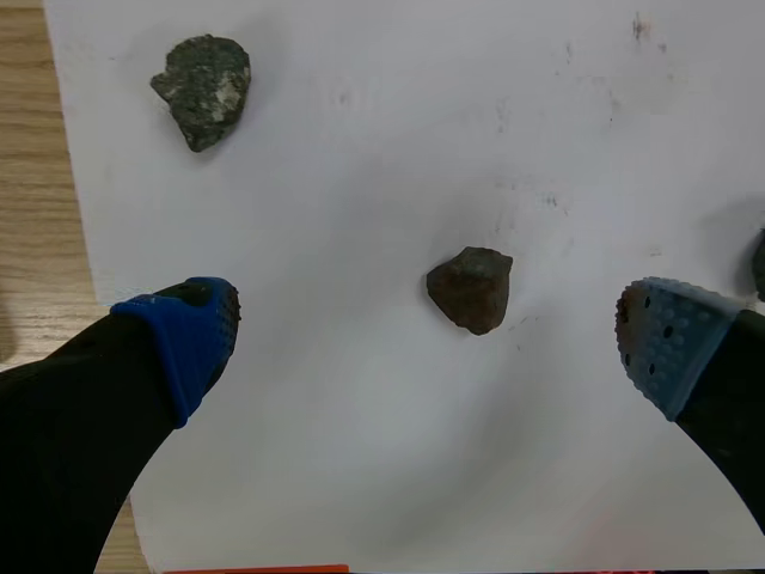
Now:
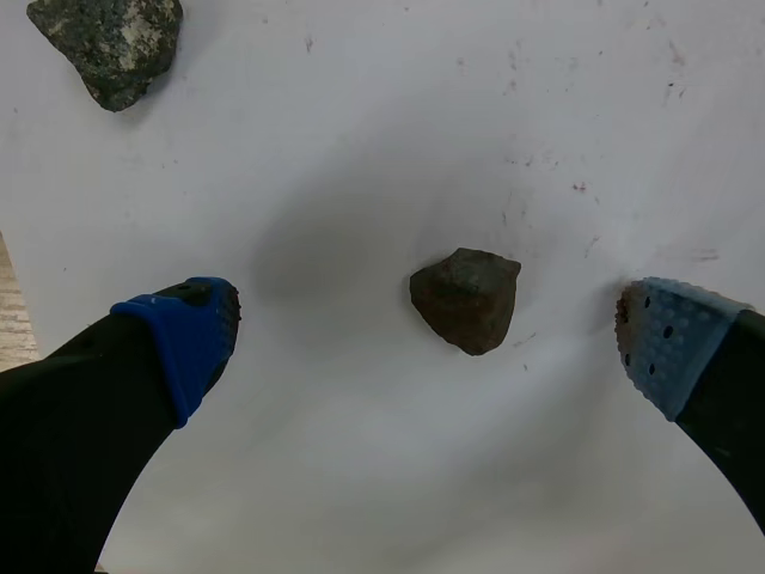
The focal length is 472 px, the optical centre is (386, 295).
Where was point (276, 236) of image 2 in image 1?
[318, 246]
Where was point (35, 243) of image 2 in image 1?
[115, 261]
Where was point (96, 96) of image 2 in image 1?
[189, 140]
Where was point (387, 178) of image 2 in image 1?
[406, 197]
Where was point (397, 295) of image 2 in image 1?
[415, 290]
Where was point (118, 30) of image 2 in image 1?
[214, 93]
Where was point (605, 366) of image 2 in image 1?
[583, 342]
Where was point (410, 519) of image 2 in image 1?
[429, 493]
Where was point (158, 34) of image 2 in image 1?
[239, 95]
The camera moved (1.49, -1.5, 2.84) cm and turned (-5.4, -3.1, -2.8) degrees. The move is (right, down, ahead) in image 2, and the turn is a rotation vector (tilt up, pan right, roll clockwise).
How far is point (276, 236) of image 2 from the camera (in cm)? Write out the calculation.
Match in image 1: (318, 246)
Lens distortion: small
Corrected for the turn = (318, 246) rotated by (5.4, 3.1, 2.8) degrees = (347, 198)
Parallax in x = 347 − 276 = 71 px
Pixels from centre = 347 − 386 = -39 px
Depth = (focal length × move right − pixels from centre × move ahead) / parallax = (472 × 1.49 − (-39) × 2.84) / 71 = (703.28 − (-110.76)) / 71 = 814.04 / 71 = 11.5 cm
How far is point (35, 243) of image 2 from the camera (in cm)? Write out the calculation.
Match in image 1: (115, 261)
Lens distortion: small
Corrected for the turn = (115, 261) rotated by (5.4, 3.1, 2.8) degrees = (148, 205)
Parallax in x = 148 − 35 = 113 px
Pixels from centre = 148 − 386 = -238 px
Depth = (focal length × move right − pixels from centre × move ahead) / parallax = (472 × 1.49 − (-238) × 2.84) / 113 = (703.28 − (-675.92)) / 113 = 1379.2 / 113 = 12.2 cm
